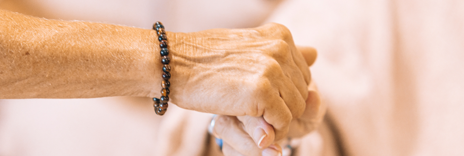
The estimated length of the beaded bracelet at (166, 70) is 2.6 in.
The distance from the camera to the beaded bracelet at (166, 70) is 9.2 in.
